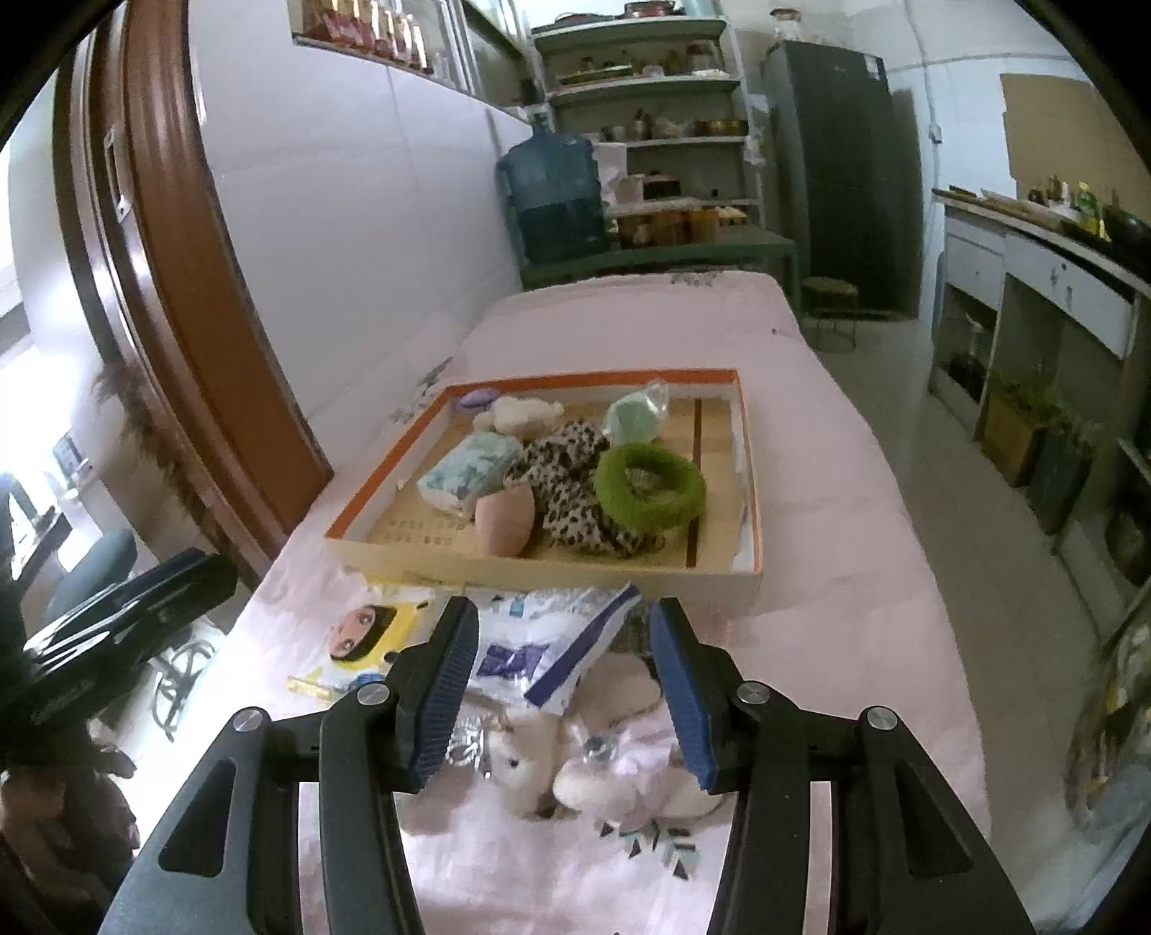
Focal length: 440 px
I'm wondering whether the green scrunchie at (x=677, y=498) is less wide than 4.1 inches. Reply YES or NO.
YES
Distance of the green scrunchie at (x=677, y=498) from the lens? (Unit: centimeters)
Looks like 25.8 centimeters.
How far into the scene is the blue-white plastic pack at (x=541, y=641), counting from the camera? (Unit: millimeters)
It's about 184 millimeters away.
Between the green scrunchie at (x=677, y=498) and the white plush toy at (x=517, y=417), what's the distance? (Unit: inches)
approx 6.2 inches
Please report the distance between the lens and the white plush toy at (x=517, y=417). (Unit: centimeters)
It's about 35.4 centimeters away.
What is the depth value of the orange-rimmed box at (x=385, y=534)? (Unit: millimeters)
The depth is 336 millimeters.
